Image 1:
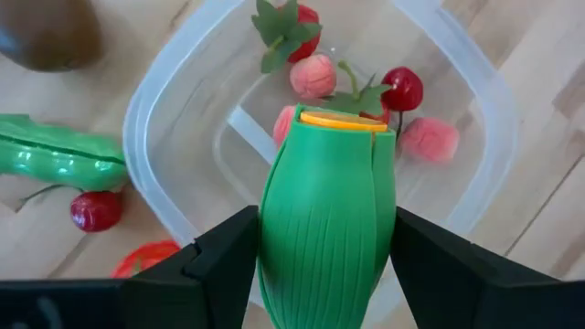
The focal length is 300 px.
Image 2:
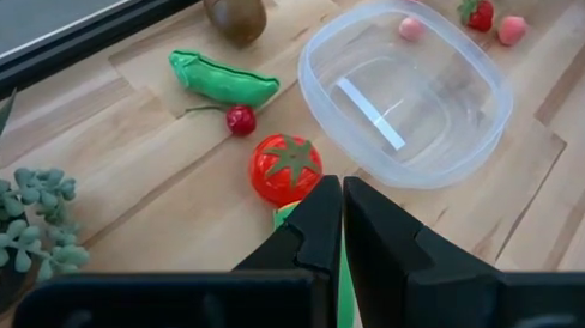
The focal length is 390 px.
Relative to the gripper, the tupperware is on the right.
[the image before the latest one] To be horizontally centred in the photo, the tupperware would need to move right.
